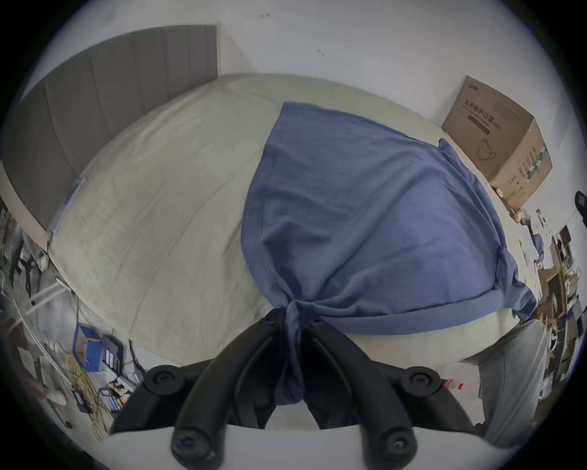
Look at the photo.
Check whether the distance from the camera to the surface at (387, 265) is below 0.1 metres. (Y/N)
N.
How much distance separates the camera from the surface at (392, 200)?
About 0.202 metres.
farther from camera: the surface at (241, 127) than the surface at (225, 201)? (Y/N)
Y.
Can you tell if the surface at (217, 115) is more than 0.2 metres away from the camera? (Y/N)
Y.
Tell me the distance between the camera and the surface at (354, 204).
About 0.193 metres.
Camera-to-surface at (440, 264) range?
About 0.163 metres.
